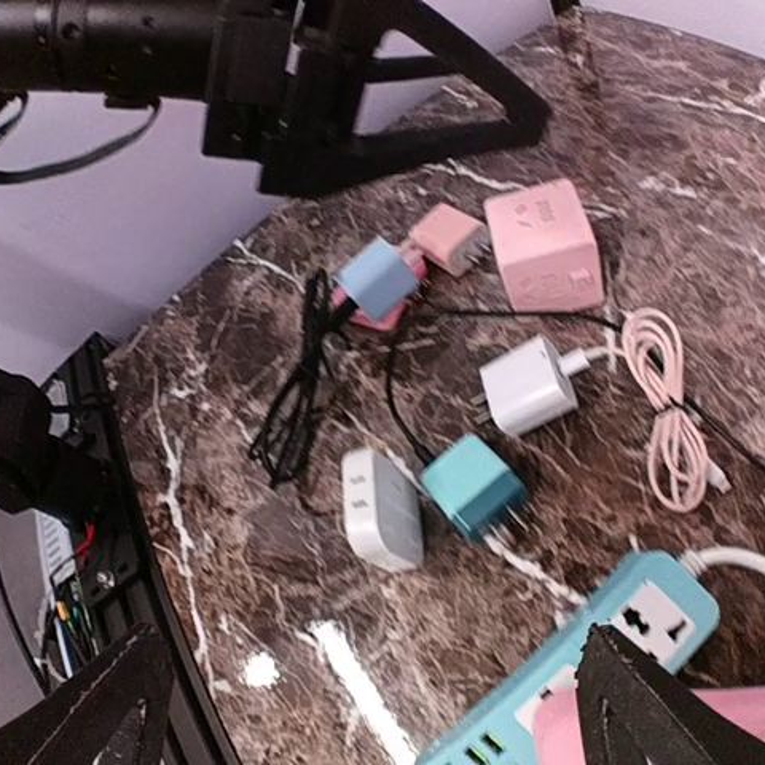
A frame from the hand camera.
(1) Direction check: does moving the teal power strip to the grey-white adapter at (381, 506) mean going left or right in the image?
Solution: left
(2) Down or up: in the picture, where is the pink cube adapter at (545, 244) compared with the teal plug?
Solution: up
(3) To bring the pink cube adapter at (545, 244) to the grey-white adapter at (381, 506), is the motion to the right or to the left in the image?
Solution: left
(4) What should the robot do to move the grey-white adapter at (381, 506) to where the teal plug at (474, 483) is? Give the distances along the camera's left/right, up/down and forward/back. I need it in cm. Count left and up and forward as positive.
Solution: (-4.8, 0.7, 2.0)
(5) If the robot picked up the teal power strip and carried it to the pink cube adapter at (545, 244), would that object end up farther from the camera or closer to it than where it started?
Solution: farther
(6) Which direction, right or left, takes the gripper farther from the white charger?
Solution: left
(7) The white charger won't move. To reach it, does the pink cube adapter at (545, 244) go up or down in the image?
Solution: down
